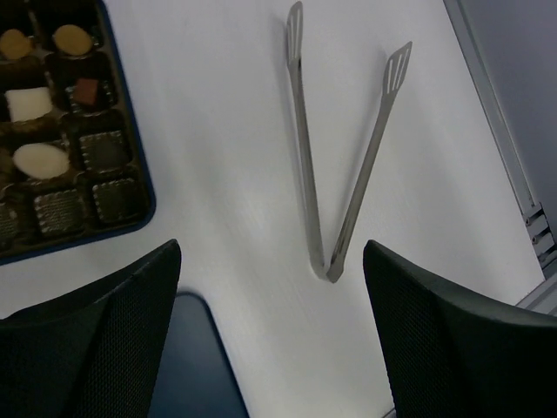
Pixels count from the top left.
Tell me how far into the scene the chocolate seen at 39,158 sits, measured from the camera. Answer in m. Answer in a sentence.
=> As far as I can tell, the chocolate seen at 39,158 is 0.252 meters from the camera.
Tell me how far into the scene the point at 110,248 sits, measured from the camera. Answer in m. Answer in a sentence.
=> As far as I can tell, the point at 110,248 is 0.285 meters from the camera.
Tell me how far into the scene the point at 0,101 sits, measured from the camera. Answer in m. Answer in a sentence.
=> As far as I can tell, the point at 0,101 is 0.252 meters from the camera.
